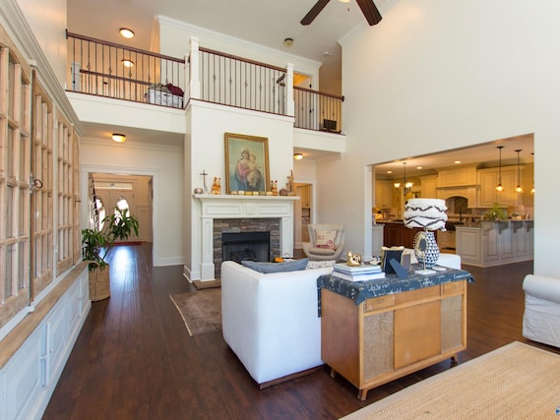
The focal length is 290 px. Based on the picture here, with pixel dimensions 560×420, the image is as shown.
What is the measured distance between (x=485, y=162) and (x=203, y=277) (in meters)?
8.96

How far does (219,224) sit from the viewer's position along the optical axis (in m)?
5.34

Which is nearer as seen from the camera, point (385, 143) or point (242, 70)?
point (385, 143)

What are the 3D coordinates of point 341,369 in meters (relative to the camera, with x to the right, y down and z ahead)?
(0.43, 1.11, 2.03)

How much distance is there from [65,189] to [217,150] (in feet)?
8.90

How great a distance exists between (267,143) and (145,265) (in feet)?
12.9

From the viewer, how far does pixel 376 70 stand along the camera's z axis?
6.16 meters

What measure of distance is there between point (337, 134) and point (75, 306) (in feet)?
19.8

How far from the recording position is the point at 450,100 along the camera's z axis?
478 cm

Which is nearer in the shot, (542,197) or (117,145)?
(542,197)

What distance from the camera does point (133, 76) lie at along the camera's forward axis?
28.0ft

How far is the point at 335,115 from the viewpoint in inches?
313

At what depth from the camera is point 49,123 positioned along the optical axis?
2.45 m

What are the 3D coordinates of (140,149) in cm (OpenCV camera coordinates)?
(-307, -134, 641)

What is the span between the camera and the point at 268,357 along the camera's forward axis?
204cm

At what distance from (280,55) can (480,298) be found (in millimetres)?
7063

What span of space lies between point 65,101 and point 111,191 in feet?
31.0

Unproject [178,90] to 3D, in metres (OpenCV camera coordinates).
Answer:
(-1.97, -2.32, 5.66)

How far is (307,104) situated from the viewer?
7.84 meters

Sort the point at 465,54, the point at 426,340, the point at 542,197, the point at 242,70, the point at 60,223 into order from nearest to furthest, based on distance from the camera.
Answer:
the point at 426,340, the point at 60,223, the point at 542,197, the point at 465,54, the point at 242,70

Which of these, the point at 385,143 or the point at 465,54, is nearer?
the point at 465,54

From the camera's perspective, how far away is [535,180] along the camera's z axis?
3789 millimetres

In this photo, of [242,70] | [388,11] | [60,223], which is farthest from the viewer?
[242,70]
